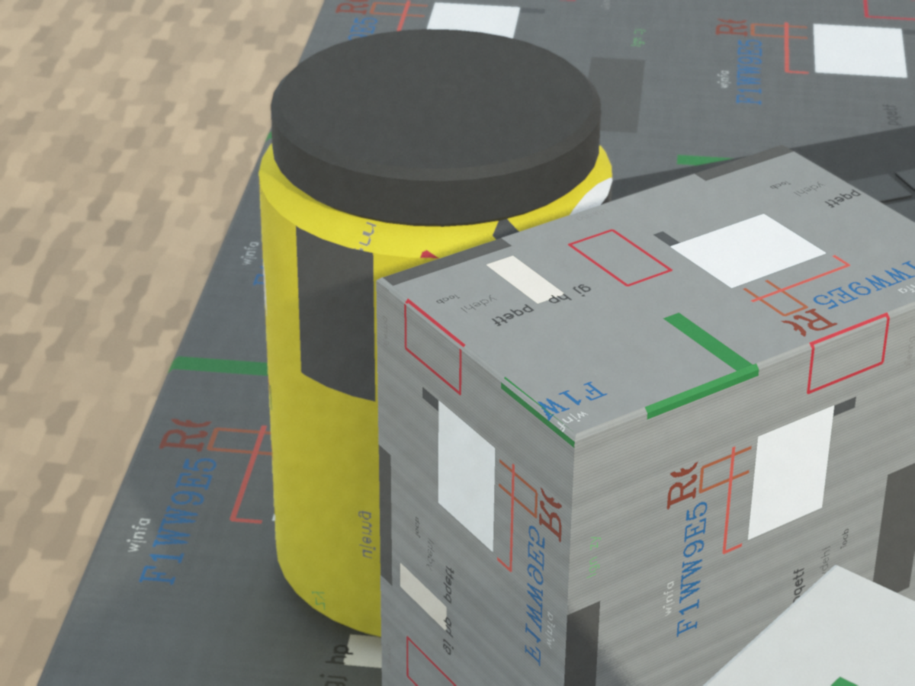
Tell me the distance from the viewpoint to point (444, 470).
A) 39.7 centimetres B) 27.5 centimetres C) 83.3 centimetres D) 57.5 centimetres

A

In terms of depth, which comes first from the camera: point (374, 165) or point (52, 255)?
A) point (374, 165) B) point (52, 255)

A

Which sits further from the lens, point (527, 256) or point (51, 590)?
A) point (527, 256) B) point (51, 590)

B

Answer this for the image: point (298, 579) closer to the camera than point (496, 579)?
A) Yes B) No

B

